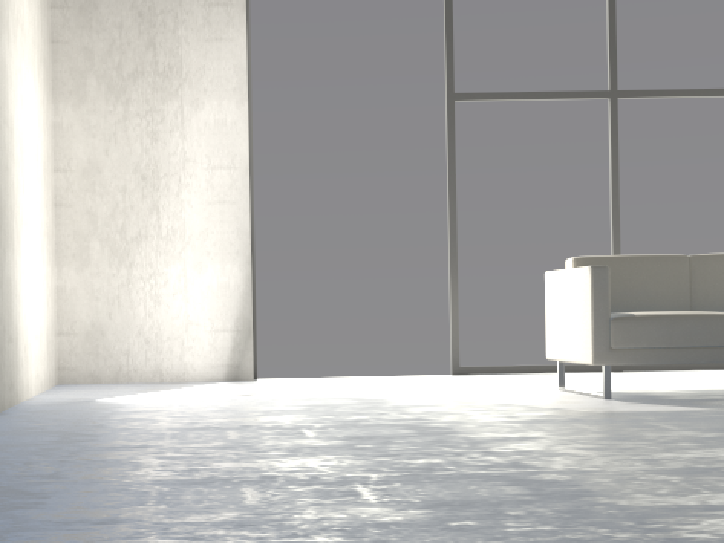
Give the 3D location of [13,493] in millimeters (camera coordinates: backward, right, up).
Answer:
(-3060, -805, -513)

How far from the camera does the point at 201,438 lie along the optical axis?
174 inches

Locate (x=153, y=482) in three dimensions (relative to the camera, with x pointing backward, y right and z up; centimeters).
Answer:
(-324, -50, -51)

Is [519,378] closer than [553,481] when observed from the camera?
No

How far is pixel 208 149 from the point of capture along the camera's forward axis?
27.2 feet

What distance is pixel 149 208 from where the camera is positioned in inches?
324

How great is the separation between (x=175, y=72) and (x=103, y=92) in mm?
456

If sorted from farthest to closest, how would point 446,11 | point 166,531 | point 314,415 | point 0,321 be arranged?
point 446,11 → point 0,321 → point 314,415 → point 166,531

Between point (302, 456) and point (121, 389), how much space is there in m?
3.89

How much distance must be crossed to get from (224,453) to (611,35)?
5.61 m

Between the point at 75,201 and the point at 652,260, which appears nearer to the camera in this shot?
the point at 652,260

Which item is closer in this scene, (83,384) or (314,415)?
(314,415)

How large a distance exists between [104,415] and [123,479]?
2258 millimetres

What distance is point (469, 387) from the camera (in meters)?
7.18

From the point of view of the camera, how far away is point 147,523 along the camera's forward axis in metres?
2.59

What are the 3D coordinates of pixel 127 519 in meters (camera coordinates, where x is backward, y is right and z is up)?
(-2.65, -0.46, -0.49)

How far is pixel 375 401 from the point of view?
20.2ft

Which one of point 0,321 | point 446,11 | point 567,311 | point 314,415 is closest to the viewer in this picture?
point 314,415

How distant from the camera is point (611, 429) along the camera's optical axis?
4601 mm

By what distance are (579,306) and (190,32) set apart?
328 cm

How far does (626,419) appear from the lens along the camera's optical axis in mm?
4974

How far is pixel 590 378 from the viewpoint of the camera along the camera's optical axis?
795cm

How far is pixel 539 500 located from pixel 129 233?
566cm
